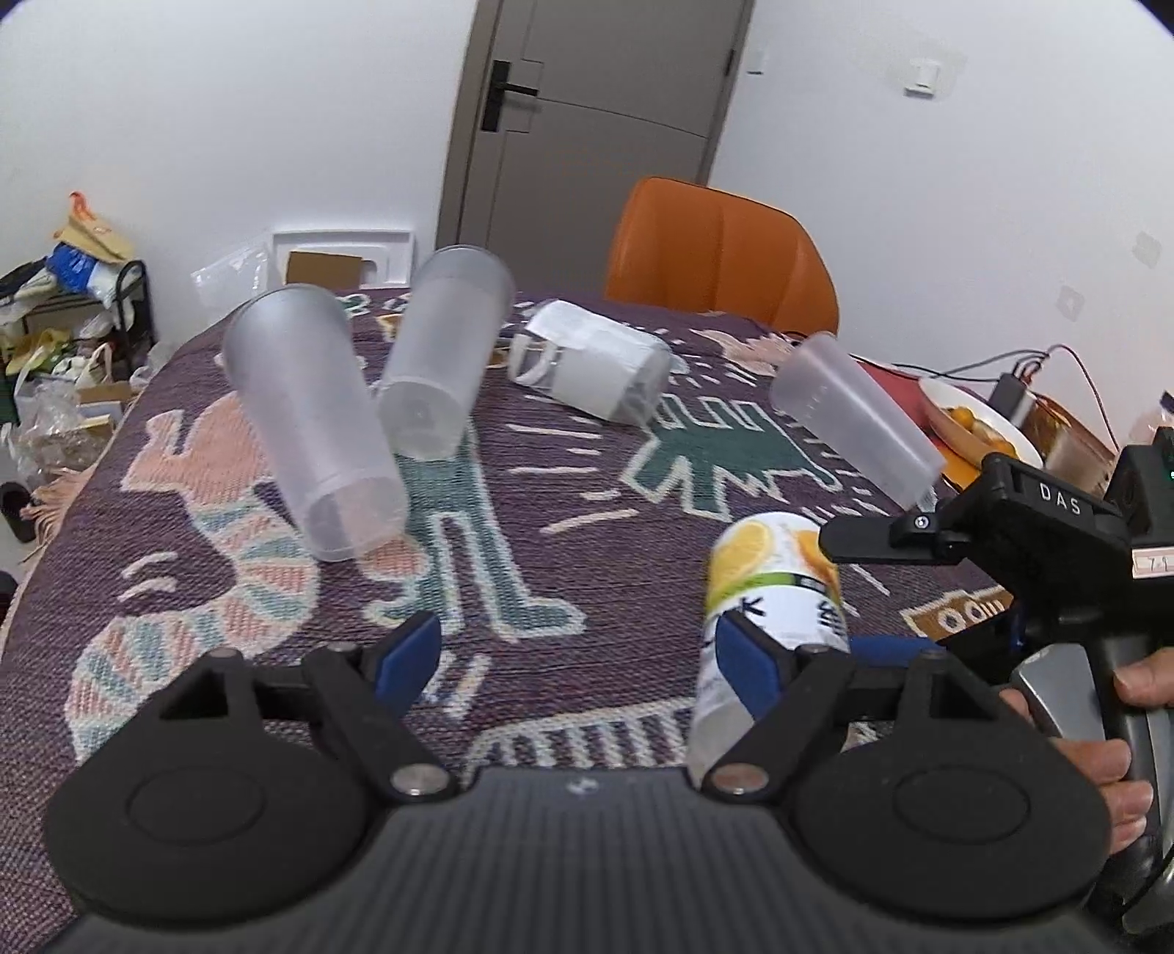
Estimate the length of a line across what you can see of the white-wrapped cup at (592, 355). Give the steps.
Actual span: about 6.8 cm
Opposite edges: (572, 407), (607, 317)
Span in the image = sqrt((607 - 572)^2 + (407 - 317)^2) = 97 px
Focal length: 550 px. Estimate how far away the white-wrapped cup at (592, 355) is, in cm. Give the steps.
Depth = focal length * actual span / span in the image = 550 * 6.8 / 97 = 38.6 cm
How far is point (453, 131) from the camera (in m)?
1.342
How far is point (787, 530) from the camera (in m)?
0.228
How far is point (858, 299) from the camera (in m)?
1.127
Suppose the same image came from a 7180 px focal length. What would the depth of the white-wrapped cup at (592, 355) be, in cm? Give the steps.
Depth = focal length * actual span / span in the image = 7180 * 6.8 / 97 = 503.3 cm
